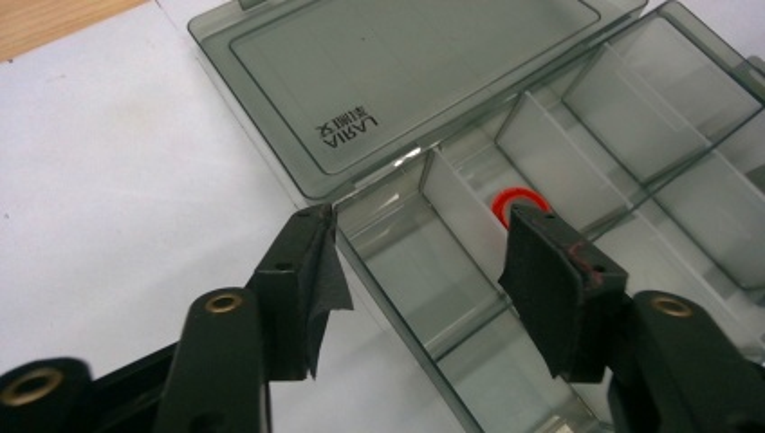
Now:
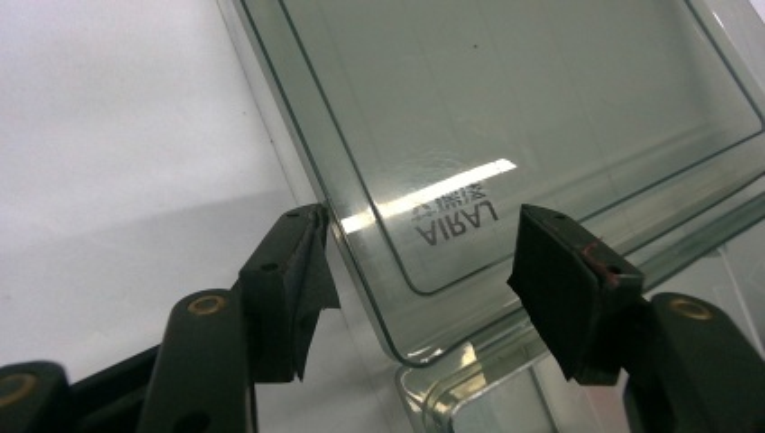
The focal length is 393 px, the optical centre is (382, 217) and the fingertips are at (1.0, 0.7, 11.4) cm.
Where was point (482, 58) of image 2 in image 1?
[369, 44]
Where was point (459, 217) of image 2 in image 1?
[351, 129]
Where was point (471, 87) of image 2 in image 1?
[360, 59]
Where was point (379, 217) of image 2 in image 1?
[300, 140]
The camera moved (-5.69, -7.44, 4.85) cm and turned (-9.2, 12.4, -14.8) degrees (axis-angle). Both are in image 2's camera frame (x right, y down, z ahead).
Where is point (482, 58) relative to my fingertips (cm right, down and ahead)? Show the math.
Match in image 1: (369, 44)
Lens distortion: small
Corrected for the turn = (369, 44) rotated by (9.2, -12.4, 14.8) degrees = (337, -51)
Parallax in x = 337 - 482 = -145 px
Pixels from centre = 337 - 382 = -45 px
Depth = (focal length · move right - pixels from centre · move ahead) / parallax = (393 · (-5.69) - (-45) · 4.85) / (-145) = (-2236.17 - (-218.25)) / (-145) = -2017.92 / (-145) = 13.9 cm
Right of the camera = (x - centre x) · depth / focal length = (482 - 382) · 13.9 / 393 = 3.5 cm
Down from the camera = (y - centre y) · depth / focal length = (58 - 217) · 13.9 / 393 = -5.6 cm
From the fingertips = (right, down, depth) - fingertips = (3.5, -5.6, 13.9) - (1.0, 0.7, 11.4) = (2.5, -6.3, 2.5) cm
Between the fingers? no
